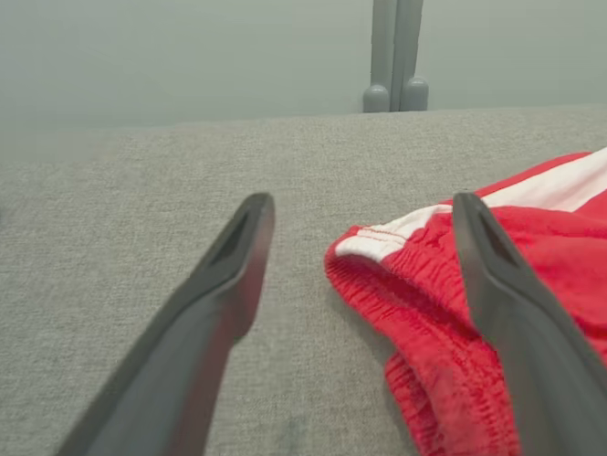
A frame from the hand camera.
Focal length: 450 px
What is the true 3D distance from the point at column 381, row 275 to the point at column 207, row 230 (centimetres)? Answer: 10.4 cm
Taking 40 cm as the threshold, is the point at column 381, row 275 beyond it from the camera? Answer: no
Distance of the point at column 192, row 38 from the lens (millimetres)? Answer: 586 mm
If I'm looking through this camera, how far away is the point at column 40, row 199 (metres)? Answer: 0.280 m
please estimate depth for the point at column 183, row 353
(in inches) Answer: 2.8 in
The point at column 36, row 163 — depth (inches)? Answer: 12.4 in
